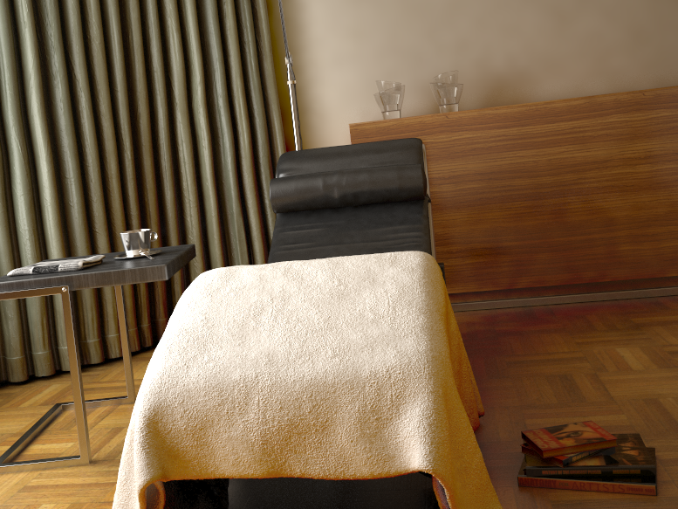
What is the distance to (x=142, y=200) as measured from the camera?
341 cm

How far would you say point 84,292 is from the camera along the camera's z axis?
10.4 feet

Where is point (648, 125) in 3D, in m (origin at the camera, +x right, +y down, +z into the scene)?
(1.33, -0.56, 3.32)

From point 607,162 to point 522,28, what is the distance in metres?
0.85

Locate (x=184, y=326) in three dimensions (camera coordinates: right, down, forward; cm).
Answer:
(-33, 16, 168)

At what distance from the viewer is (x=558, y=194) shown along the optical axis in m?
3.41

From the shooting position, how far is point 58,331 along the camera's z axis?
3102 millimetres

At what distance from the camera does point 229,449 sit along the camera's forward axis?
4.85ft

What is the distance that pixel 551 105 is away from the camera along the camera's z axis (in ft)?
11.0

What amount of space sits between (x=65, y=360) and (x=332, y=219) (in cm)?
125

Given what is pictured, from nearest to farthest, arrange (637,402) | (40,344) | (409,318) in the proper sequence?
(409,318) → (637,402) → (40,344)

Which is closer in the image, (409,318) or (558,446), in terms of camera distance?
(409,318)

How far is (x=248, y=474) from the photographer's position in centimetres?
147

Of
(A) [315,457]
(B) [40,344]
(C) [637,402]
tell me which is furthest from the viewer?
(B) [40,344]

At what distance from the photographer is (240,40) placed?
3.63 m

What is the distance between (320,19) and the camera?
3.85m

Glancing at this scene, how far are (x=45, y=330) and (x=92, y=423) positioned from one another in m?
0.72

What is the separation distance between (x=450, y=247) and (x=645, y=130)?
0.97 meters

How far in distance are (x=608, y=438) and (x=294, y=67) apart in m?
2.66

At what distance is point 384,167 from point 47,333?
4.90ft

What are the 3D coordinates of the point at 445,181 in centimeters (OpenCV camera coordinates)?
(48, -33, 346)

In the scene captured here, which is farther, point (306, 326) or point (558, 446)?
point (558, 446)

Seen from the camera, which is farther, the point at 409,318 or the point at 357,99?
the point at 357,99
